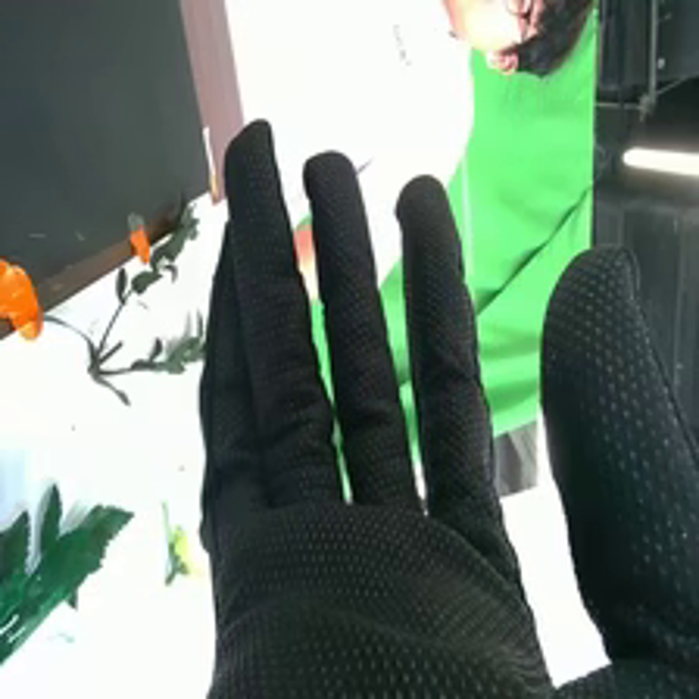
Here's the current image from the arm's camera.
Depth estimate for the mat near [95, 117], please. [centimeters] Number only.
19.2
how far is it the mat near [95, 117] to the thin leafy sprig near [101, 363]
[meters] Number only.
0.078
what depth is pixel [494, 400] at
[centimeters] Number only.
135.8
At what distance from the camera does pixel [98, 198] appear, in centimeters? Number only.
18.9
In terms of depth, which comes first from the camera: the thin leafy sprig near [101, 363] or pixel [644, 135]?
thin leafy sprig near [101, 363]
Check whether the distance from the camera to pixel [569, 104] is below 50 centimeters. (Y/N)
N
